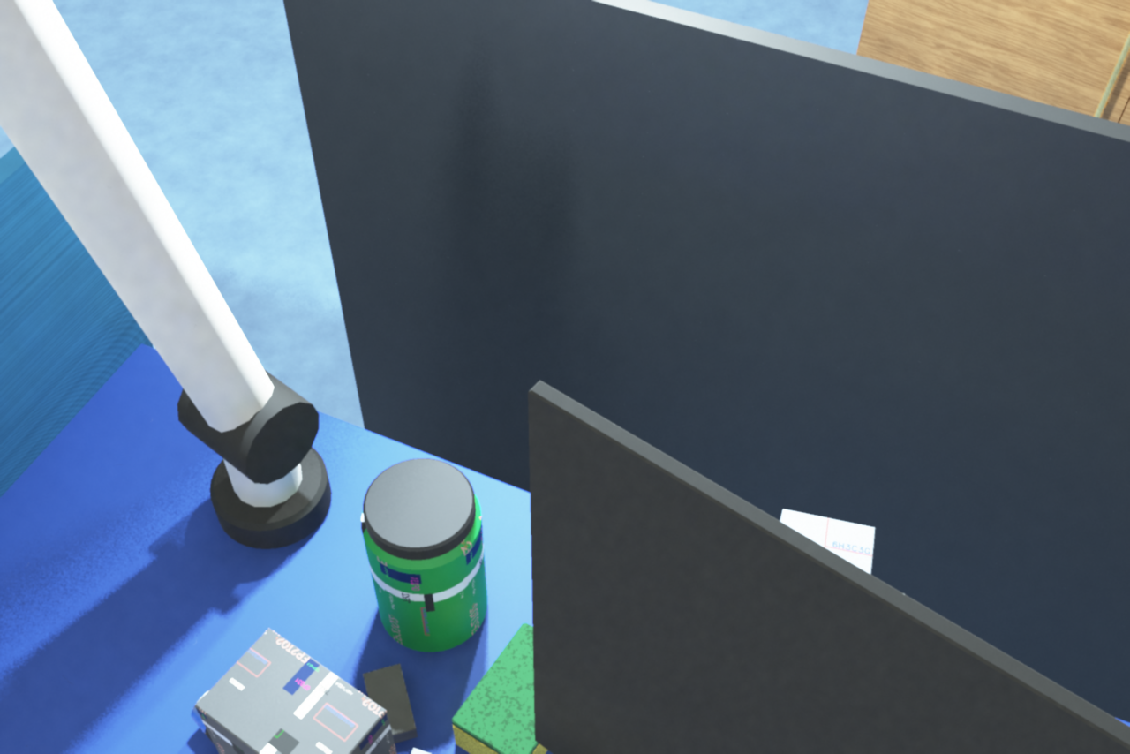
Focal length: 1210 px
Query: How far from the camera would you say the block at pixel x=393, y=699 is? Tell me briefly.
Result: 87.5 cm from the camera.
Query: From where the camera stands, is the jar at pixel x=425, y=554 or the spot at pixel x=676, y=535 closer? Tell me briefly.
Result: The spot at pixel x=676, y=535 sits closer.
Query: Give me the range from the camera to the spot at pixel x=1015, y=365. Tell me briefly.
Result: Close to 111.5 cm.
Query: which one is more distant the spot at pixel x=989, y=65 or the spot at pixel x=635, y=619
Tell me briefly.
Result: The spot at pixel x=989, y=65 is further.
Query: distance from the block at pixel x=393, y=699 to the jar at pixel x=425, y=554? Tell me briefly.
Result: About 13.5 cm.
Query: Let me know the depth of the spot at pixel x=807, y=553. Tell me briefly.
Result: 44.3 cm.
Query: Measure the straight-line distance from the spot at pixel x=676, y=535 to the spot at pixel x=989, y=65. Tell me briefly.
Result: They're about 173.0 cm apart.
